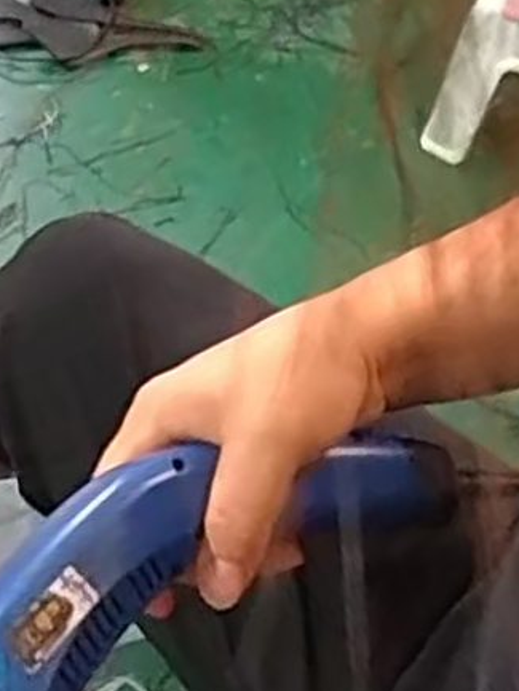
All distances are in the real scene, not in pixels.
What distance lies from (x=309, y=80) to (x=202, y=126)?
0.529 ft

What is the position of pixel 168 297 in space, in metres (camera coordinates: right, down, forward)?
(-0.046, -0.024, 0.528)

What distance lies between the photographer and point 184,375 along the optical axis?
0.386 metres

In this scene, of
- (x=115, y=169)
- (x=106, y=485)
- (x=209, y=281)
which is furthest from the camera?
(x=115, y=169)

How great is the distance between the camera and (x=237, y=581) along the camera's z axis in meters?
0.364

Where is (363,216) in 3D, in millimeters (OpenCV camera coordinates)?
(114, -143, 1165)

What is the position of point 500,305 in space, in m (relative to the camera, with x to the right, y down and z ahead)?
(0.089, -0.016, 0.403)

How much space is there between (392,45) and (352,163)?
0.234 m

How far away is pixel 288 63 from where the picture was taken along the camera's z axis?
1.297 meters

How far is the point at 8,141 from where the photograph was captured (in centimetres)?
117.8

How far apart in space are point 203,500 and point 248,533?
0.061 feet

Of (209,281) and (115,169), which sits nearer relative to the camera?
(209,281)

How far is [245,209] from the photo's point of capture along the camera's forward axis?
1133mm

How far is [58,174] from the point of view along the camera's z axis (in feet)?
3.760

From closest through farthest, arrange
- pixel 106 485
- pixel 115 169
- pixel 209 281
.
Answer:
pixel 106 485, pixel 209 281, pixel 115 169

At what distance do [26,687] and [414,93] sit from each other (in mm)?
1076

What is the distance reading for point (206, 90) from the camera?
1273mm

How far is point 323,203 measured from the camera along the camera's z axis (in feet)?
3.785

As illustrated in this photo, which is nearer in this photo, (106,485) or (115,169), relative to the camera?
(106,485)

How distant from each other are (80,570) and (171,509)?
38 mm

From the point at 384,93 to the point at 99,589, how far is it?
1038 millimetres

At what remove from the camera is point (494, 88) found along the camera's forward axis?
1118 millimetres
